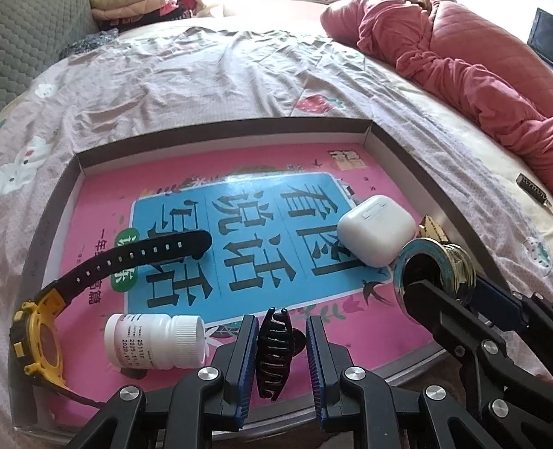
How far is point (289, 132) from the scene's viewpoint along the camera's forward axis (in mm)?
243

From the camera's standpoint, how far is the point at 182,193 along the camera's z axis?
194mm

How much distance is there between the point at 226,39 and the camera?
0.57 metres

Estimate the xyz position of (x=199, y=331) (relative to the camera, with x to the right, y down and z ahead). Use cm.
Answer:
(-3.5, 4.7, 10.8)

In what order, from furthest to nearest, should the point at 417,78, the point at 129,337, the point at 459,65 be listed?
the point at 417,78, the point at 459,65, the point at 129,337

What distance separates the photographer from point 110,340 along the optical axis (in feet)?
0.30

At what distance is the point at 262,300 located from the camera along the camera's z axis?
0.14m

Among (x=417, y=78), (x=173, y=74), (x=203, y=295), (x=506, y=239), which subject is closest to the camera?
(x=203, y=295)

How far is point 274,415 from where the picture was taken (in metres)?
0.10

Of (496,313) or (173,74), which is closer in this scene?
(496,313)

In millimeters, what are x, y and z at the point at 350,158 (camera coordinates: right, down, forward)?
(72, -66, 246)

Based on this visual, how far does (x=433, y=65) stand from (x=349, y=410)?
789mm

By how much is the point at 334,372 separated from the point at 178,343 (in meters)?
0.07

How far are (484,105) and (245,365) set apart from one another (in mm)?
719

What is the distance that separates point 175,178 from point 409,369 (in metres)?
0.21

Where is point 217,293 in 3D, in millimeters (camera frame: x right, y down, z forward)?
(-33, 38, 140)

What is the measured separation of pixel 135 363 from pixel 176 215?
4.25 inches

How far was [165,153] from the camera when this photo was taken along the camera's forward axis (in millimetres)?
218

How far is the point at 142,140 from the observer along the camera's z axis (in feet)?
0.67

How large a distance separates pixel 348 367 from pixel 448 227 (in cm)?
15.6

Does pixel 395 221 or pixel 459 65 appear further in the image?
pixel 459 65

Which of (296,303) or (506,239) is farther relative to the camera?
(506,239)

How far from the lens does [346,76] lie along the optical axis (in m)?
0.45
